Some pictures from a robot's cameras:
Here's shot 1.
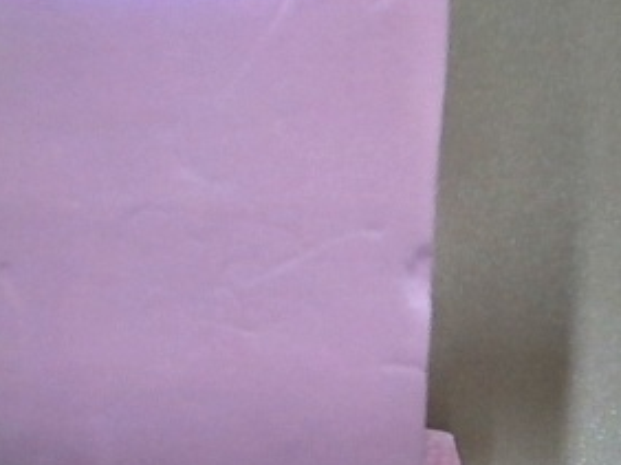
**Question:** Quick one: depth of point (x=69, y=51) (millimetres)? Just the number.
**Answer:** 103

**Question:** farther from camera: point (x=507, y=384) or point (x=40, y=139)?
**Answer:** point (x=507, y=384)

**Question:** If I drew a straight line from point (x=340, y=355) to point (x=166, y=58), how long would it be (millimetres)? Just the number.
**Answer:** 40

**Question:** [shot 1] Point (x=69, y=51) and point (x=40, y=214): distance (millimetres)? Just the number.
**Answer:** 19

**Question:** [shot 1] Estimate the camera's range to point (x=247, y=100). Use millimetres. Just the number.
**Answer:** 101

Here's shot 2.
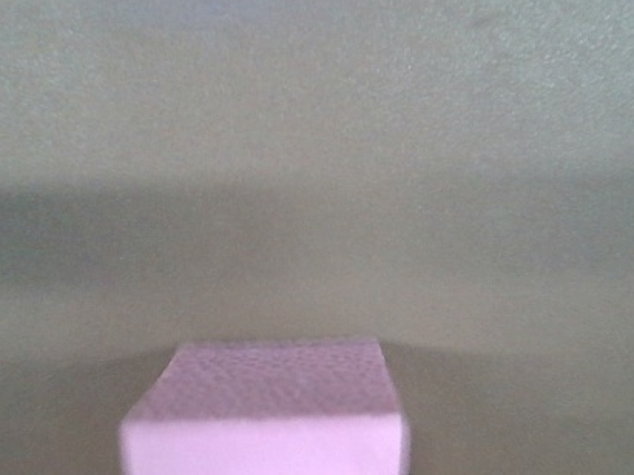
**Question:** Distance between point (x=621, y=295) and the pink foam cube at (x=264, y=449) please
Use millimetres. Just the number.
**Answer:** 119

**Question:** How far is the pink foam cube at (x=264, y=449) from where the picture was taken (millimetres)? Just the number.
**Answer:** 117

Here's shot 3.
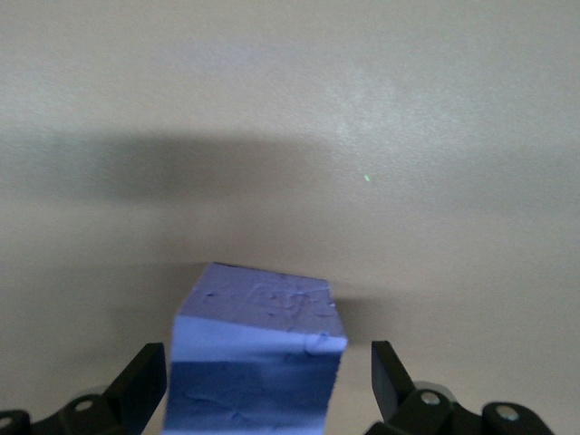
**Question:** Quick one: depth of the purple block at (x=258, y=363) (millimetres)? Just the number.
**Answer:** 124

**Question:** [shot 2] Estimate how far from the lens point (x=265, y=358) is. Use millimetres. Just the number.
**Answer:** 164

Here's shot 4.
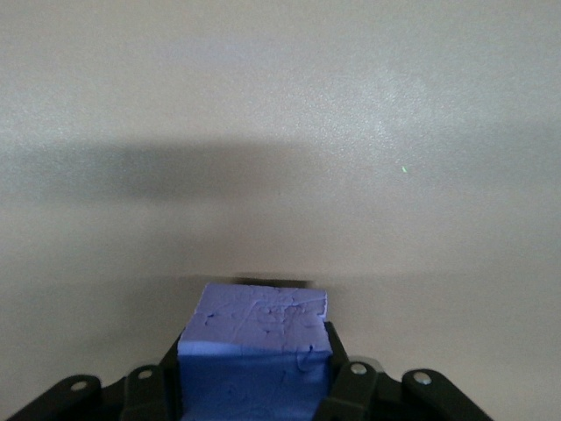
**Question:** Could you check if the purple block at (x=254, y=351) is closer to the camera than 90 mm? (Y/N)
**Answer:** N

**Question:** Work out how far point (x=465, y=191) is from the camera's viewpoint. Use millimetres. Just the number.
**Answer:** 182

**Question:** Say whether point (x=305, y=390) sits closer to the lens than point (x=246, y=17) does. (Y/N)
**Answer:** Y

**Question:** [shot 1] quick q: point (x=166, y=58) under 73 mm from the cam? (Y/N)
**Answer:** N

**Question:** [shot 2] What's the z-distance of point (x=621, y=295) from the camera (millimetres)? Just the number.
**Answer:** 176

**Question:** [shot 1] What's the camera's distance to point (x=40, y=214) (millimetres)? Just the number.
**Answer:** 104

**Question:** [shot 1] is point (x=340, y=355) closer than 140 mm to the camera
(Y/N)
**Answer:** Y

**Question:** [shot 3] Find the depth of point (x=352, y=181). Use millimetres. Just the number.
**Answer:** 169

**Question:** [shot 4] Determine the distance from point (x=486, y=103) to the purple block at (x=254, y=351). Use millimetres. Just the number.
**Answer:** 164

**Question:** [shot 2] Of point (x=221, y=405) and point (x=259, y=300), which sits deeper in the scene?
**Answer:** point (x=259, y=300)

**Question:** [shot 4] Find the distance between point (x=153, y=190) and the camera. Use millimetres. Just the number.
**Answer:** 179

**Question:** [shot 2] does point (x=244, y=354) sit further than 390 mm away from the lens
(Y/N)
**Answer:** N

